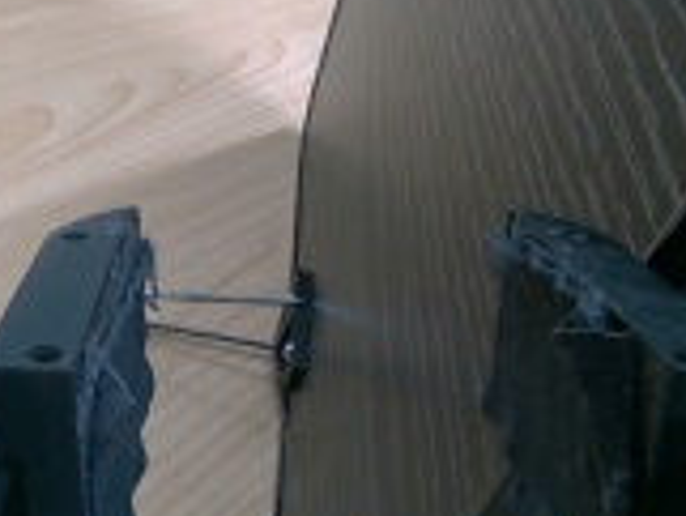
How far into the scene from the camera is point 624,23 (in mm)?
117

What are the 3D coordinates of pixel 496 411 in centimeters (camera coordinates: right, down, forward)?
(1.8, 1.8, 11.3)

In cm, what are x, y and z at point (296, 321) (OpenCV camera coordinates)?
(-1.7, 2.2, 32.1)

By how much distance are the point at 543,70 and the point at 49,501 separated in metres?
0.111

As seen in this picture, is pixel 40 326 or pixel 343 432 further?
pixel 343 432

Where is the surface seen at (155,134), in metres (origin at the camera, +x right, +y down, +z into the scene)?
(-0.078, -0.051, 0.376)

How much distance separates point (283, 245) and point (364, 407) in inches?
6.37

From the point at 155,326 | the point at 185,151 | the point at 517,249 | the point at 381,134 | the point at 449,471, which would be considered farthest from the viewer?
the point at 185,151

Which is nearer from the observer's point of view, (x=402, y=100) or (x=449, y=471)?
(x=449, y=471)

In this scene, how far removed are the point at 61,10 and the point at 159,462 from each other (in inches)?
8.58

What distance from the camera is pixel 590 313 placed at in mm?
88

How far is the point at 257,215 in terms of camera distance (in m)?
0.381

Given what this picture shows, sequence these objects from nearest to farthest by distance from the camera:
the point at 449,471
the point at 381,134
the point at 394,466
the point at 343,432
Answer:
1. the point at 449,471
2. the point at 394,466
3. the point at 343,432
4. the point at 381,134

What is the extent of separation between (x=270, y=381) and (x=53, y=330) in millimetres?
249

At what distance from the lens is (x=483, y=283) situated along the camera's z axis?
165 millimetres

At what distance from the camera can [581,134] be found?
127mm

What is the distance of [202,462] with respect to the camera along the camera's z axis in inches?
11.25

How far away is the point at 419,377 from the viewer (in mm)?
188

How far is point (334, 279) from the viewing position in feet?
0.945

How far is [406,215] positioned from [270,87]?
0.243 meters

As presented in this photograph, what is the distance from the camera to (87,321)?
81 mm

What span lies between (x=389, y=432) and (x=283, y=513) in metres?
0.099
